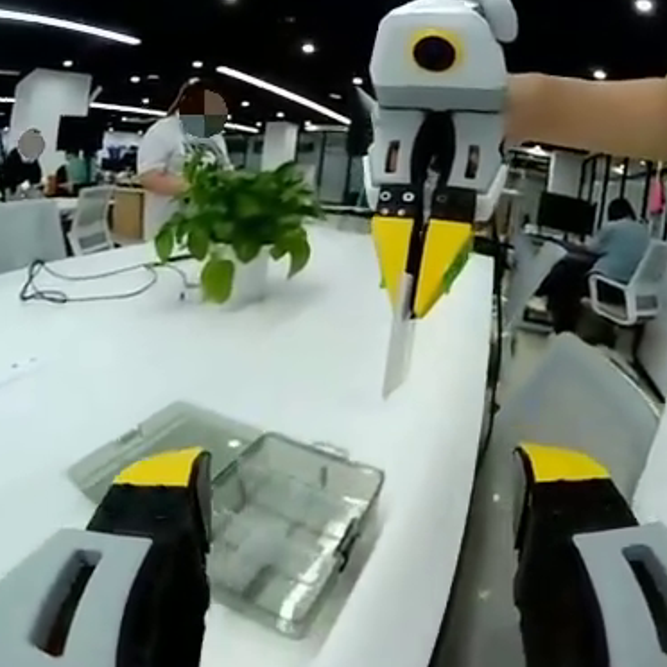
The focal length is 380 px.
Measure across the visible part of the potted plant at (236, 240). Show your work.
Actual size ≈ 26.4 cm
Endpoints: (234, 303), (239, 170)
Size in the image = √((239 - 234)² + (303 - 170)²) = 133 px
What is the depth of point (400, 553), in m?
0.248
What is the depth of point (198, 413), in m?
0.351
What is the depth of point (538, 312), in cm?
284.6
